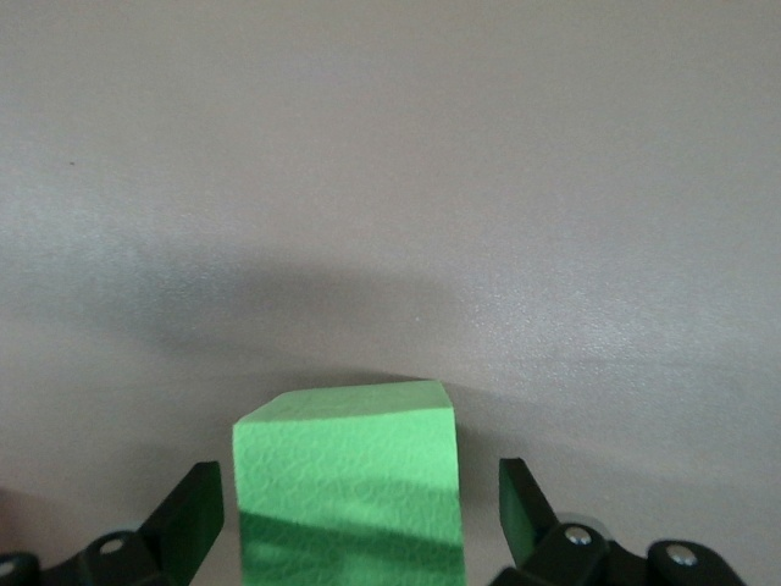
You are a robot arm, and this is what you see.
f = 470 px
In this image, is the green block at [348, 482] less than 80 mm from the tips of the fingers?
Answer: yep
